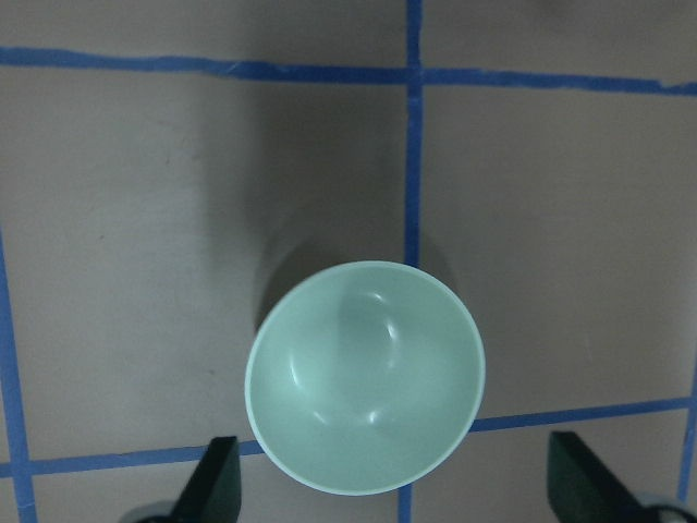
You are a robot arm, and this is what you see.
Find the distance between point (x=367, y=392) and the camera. Roughly 32.9 cm.
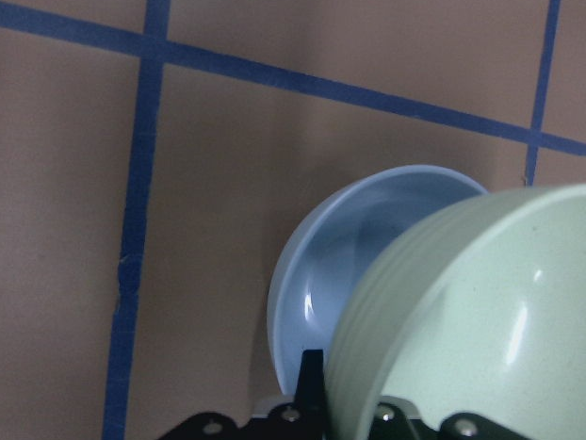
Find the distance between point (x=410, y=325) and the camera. Roughly 10.6 cm.
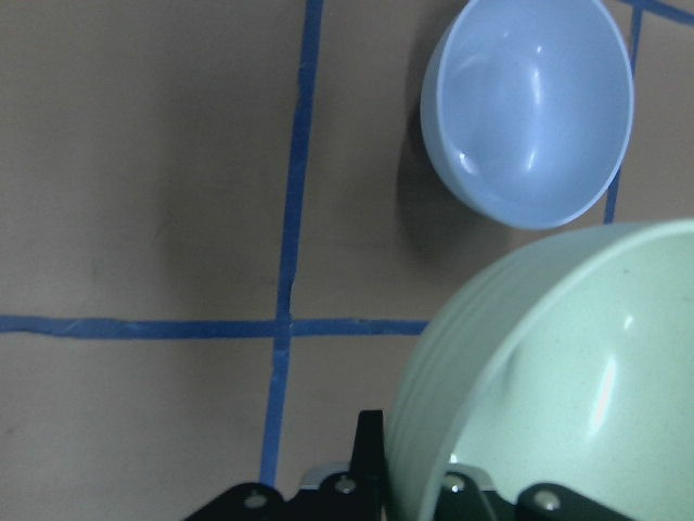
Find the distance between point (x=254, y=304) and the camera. Roughly 28.4 cm.
